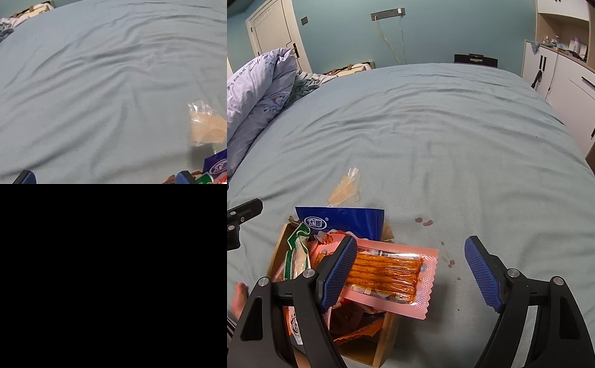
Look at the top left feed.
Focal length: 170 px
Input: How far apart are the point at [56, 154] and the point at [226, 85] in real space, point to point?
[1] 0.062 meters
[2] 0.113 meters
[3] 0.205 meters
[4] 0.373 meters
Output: 4
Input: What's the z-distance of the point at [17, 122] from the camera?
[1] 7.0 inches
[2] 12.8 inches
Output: 2
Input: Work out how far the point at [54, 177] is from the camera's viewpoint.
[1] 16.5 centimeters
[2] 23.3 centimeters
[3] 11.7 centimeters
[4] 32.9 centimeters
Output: 2
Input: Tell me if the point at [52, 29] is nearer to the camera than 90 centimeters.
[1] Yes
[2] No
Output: 1
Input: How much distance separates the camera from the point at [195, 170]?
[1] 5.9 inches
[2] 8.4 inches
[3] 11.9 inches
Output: 2
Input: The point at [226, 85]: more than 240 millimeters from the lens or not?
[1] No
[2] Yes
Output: 2
